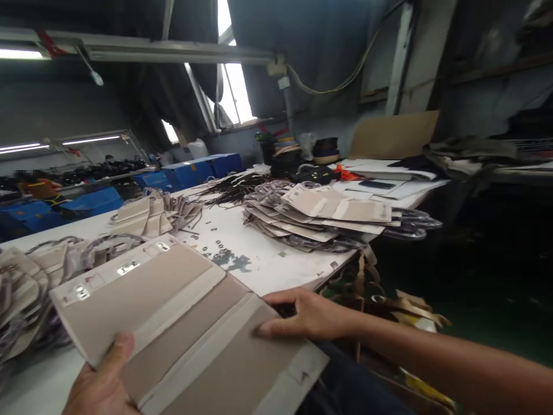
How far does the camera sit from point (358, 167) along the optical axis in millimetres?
1331

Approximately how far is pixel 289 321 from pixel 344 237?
44.8 cm

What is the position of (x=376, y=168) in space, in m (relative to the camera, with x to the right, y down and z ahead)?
(0.632, -0.339, 1.277)

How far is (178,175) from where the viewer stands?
7.732ft

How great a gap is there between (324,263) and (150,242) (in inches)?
18.37

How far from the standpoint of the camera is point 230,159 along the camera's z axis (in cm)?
273.9

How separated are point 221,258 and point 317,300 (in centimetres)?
44.9

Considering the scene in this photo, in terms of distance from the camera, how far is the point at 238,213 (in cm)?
100.1

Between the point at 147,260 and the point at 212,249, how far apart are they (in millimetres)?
430

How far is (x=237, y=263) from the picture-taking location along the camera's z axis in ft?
1.97

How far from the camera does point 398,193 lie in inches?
38.78

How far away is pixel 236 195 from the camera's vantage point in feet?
4.23

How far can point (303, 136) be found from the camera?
1.69 m

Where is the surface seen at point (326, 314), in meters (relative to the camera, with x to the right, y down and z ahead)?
(0.065, 0.196, 0.259)

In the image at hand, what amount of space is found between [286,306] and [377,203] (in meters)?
0.63

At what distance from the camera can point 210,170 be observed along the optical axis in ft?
8.41

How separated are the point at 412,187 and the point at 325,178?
1.466 ft

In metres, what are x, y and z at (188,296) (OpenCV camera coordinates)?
(-0.128, 0.172, 0.246)
